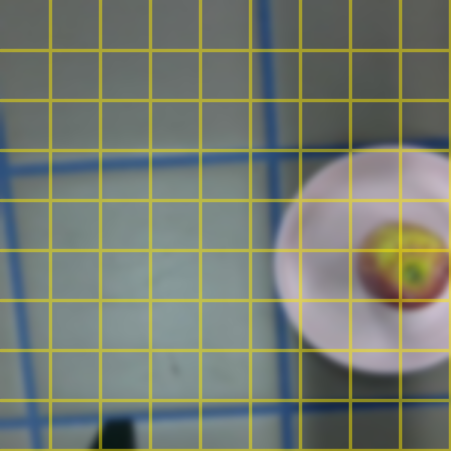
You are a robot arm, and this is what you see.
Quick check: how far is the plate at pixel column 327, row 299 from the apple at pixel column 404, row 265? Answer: Just about 9.6 cm.
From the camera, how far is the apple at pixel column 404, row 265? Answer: Maybe 43.7 cm.
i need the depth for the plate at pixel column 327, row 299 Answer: The plate at pixel column 327, row 299 sits about 50.9 cm away.
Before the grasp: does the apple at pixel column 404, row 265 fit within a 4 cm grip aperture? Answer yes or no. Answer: no
